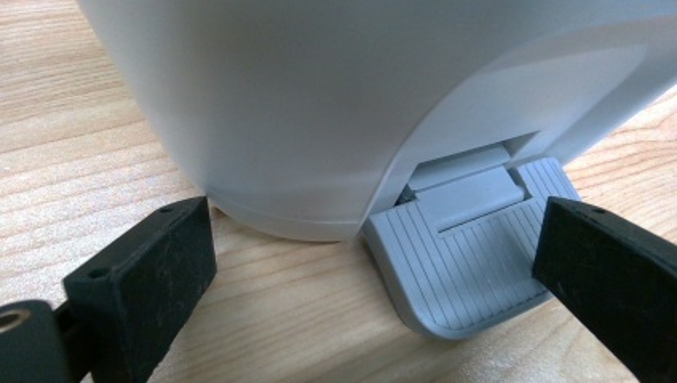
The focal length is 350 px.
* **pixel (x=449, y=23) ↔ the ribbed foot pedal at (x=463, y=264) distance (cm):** 7.2
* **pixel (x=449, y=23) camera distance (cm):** 4.3
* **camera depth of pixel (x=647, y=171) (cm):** 14.2
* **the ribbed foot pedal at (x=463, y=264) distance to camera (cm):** 9.7
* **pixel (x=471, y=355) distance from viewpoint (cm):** 9.8
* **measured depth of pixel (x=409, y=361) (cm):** 9.6
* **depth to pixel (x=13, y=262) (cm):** 9.5
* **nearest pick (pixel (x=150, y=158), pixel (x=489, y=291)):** pixel (x=489, y=291)
